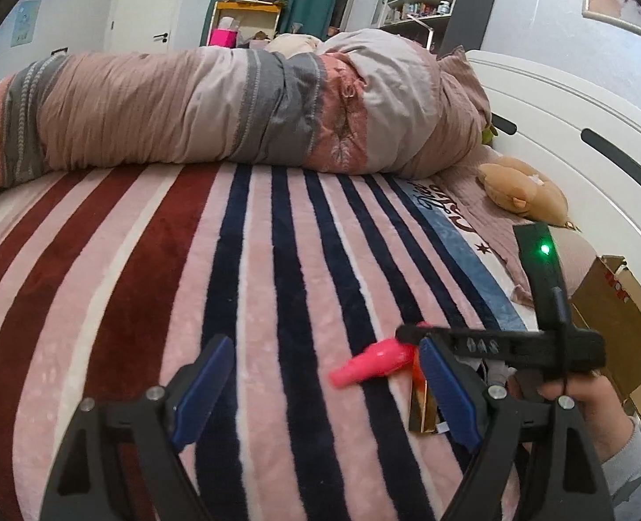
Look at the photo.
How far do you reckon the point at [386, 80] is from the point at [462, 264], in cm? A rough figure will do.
Roughly 37 centimeters.
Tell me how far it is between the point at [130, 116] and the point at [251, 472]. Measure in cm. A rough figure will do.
Somewhere around 50 centimeters.
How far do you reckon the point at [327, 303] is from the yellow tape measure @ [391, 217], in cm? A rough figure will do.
I can't tell, because I don't see any yellow tape measure.
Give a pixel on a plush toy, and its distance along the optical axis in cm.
[522, 192], 43 centimeters
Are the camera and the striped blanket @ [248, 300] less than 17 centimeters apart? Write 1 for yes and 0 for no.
0
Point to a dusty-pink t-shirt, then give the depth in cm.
I'd need a view that shows the dusty-pink t-shirt, and this one doesn't.
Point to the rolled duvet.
[240, 110]
